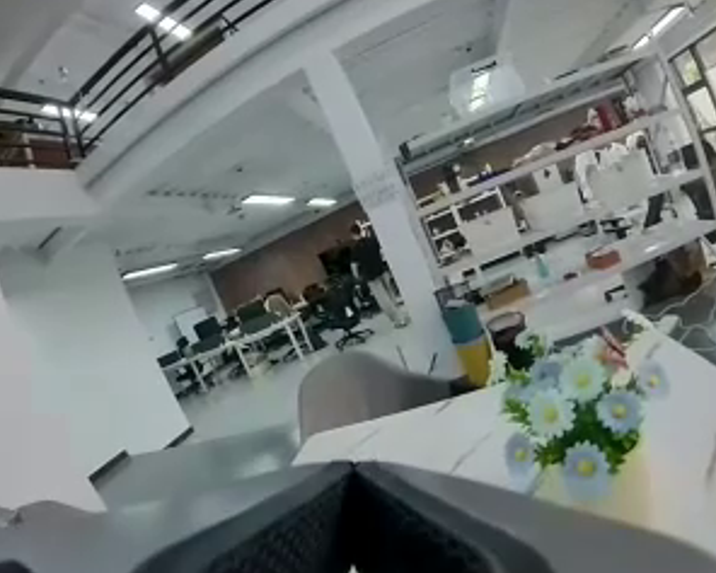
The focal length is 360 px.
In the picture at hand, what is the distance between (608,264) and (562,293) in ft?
1.212

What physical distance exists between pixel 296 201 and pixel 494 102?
3373 mm

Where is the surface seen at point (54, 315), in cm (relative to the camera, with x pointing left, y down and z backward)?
(319.3, 30.7, -319.1)

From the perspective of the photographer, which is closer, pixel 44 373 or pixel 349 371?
pixel 349 371

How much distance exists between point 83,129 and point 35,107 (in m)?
0.697

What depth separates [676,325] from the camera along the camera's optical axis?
5.484 ft

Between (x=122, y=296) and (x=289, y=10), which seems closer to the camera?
(x=289, y=10)

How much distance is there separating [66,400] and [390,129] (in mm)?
4677

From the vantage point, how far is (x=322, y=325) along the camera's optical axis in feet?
16.877

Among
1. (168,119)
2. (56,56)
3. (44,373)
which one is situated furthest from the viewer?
(56,56)

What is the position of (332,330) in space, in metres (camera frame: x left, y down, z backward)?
(0.362, 0.626, -5.209)

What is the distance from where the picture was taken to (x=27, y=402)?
105.65 inches

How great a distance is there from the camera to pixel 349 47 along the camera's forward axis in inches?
84.41

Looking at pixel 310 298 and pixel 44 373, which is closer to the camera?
pixel 44 373

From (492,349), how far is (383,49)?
2476 millimetres

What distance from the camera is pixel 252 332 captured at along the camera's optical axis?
5.005 meters

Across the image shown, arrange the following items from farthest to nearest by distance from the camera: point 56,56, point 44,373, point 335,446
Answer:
point 56,56, point 44,373, point 335,446

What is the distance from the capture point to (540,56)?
354.4 centimetres

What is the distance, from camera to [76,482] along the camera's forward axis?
110.46 inches

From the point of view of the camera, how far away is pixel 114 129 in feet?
8.344

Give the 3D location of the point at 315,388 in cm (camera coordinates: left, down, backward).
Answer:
(12.0, 29.1, -101.9)

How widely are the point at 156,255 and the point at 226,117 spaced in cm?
304.9

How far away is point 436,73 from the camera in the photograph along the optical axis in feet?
11.329
